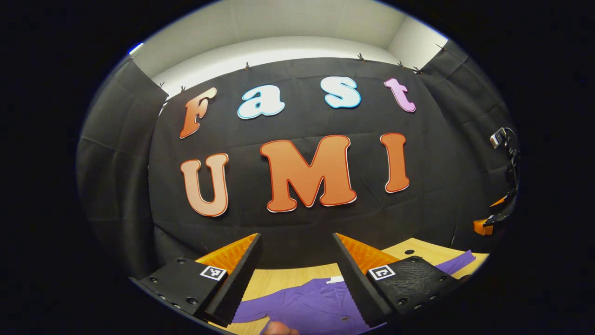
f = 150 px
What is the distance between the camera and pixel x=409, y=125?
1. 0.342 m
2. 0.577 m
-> 2
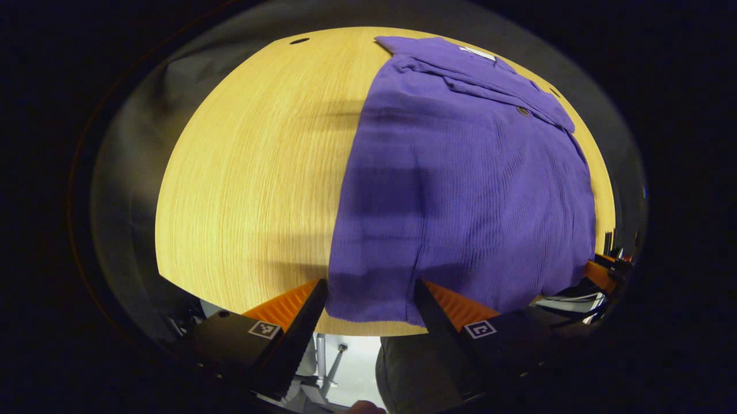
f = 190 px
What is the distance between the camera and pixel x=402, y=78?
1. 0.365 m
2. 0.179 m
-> 2
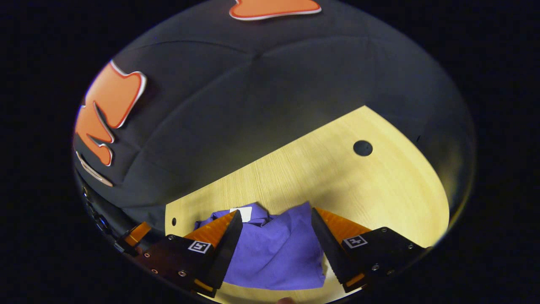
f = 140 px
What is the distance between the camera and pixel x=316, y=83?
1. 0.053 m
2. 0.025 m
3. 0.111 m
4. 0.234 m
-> 4
